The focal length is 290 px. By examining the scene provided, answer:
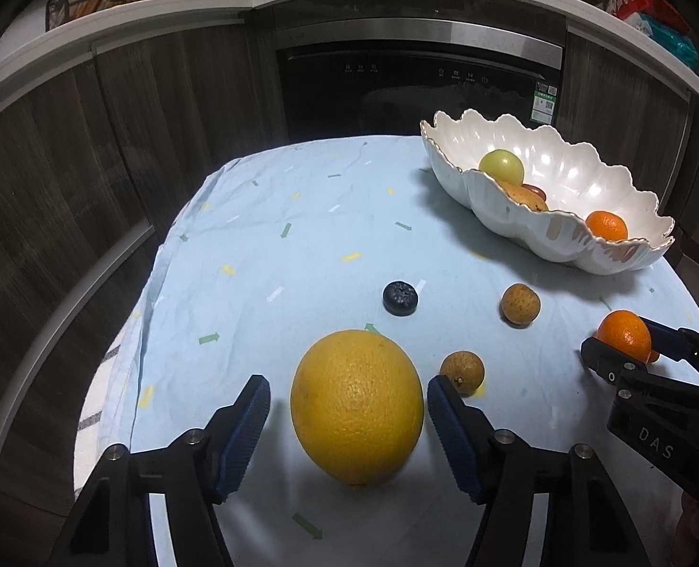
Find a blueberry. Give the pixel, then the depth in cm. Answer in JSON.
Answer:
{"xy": [401, 298], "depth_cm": 17.1}

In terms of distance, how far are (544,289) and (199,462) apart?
0.749 ft

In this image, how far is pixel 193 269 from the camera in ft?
0.681

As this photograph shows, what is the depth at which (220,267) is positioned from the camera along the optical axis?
0.209 metres

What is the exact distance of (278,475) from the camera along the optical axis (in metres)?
0.109

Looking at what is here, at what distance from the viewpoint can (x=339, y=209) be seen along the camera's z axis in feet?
0.850

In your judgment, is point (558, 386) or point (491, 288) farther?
point (491, 288)

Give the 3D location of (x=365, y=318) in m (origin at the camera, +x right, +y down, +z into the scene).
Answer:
(0.009, 0.021, 0.173)

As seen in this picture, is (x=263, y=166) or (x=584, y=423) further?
(x=263, y=166)

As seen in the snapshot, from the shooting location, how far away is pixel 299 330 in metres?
0.168

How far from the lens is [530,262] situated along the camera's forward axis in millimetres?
205

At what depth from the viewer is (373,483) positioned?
106 mm

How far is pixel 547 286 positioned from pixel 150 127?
56.8 centimetres

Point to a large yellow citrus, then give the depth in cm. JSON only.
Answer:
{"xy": [357, 406], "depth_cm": 8.7}

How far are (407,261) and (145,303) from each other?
0.196 m

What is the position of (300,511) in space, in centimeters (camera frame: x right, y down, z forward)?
(-2.1, 9.8, 9.7)

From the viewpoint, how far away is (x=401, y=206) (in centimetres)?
26.2

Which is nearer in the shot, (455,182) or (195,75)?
(455,182)

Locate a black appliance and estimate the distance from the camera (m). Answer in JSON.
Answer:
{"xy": [418, 86], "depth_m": 0.463}

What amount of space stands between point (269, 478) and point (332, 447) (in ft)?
0.172
